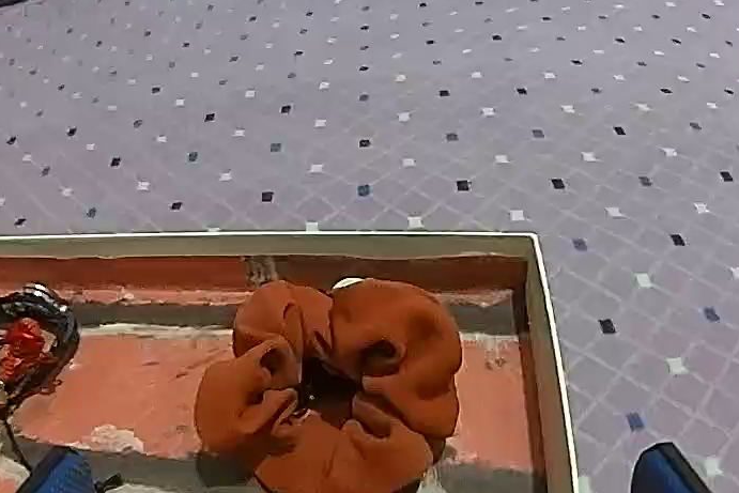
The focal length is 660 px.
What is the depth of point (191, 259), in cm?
29.8
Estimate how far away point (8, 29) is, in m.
0.70
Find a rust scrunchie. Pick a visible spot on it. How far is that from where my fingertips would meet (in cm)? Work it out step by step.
Where the fingertips would meet: pixel (358, 450), depth ≈ 12.9 cm
Rust scrunchie: pixel (347, 458), depth ≈ 21.0 cm
Ahead = object depth - fingertip depth = 21.0 - 12.9 = 8.1 cm
Right of the fingertips ≈ -0.3 cm
Down from the fingertips ≈ 2.6 cm
Total distance = sqrt(ahead^2 + right^2 + down^2) = sqrt(8.1^2 + (-0.3)^2 + 2.6^2) = 8.5 cm
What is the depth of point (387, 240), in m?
0.28
